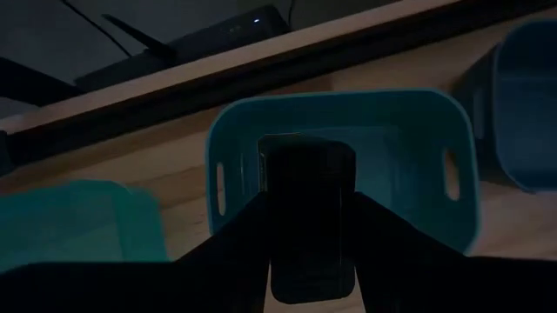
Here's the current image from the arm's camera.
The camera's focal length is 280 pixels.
**What's the as-the-crow-flies distance from the spot at [62, 56] to the dark rectangular tin at [310, 216]? Answer in centimeters. A rough figure will do.**
I'd say 131 centimeters.

**What's the as-the-crow-flies distance from the spot at [491, 143] to the spot at [193, 13]? Answer in centimeters. A rough figure will do.**
I'd say 117 centimeters.

**What's the as-the-crow-flies distance from the spot at [165, 77] to the spot at [508, 189]? Answer in centimeters. A rough figure will do.**
I'd say 29 centimeters.

**What's the as-the-crow-flies distance from the spot at [312, 21] to the spot at [385, 123]? Answer in centimeters. A rough figure will do.**
I'd say 102 centimeters.

**Would you say the dark rectangular tin at [310, 216] or the spot at [385, 123] is farther from the camera?**
It would be the spot at [385, 123].

**Now determine: the spot at [193, 13] or the spot at [508, 189], which is farther from the camera?**
Looks like the spot at [193, 13].

